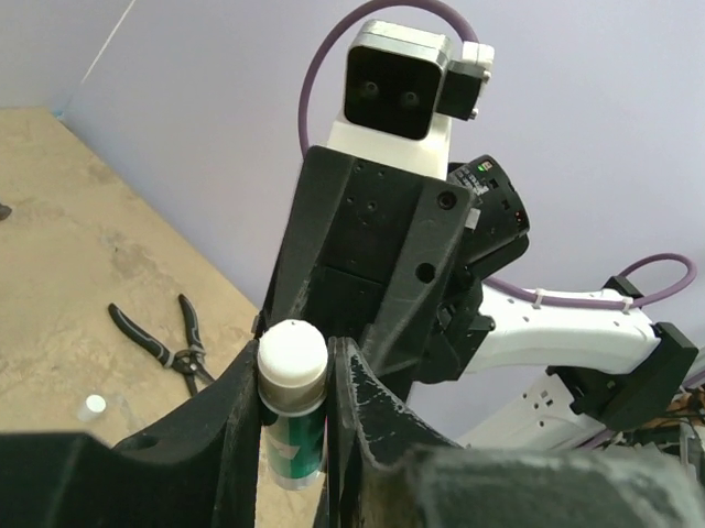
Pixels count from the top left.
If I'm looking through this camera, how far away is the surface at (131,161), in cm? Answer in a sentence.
The range from the camera to the surface at (131,161) is 81.1 centimeters.
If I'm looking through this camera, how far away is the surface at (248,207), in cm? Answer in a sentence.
The range from the camera to the surface at (248,207) is 80.5 centimeters.
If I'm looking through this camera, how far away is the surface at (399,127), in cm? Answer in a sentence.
The range from the camera to the surface at (399,127) is 22.2 centimeters.
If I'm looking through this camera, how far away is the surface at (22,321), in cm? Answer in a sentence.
The range from the camera to the surface at (22,321) is 46.9 centimeters.
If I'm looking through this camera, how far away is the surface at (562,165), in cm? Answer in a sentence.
The range from the camera to the surface at (562,165) is 71.4 centimeters.
